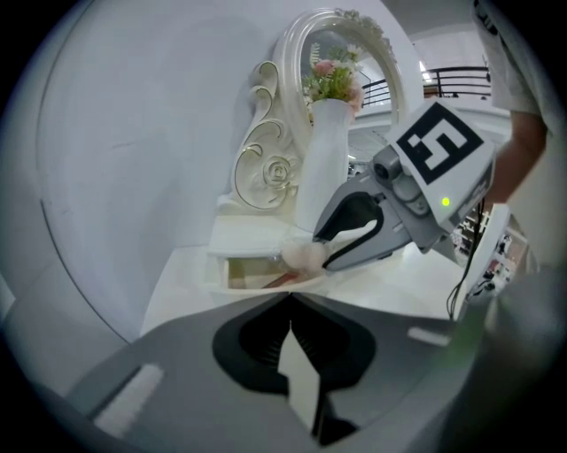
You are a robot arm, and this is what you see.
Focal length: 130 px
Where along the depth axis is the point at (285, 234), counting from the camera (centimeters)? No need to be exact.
about 23 cm
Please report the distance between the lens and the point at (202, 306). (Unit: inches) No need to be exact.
about 7 in
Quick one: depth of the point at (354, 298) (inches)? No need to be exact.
about 8 in
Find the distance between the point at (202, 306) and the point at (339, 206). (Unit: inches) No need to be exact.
about 10 in
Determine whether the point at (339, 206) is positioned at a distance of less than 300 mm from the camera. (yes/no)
yes
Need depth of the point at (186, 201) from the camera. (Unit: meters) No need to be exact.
about 0.26 m
